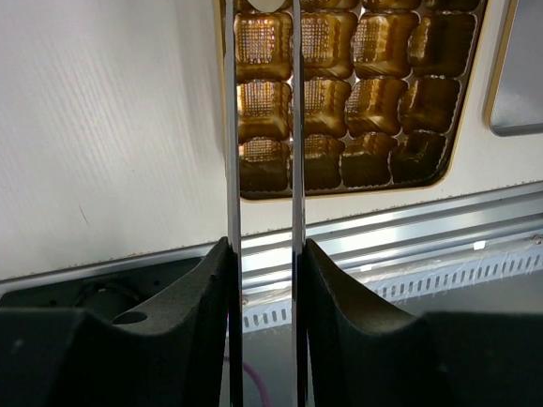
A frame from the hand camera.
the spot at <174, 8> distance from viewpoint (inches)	10.4
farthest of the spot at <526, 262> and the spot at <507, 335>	spot at <526, 262>
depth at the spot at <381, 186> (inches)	11.8
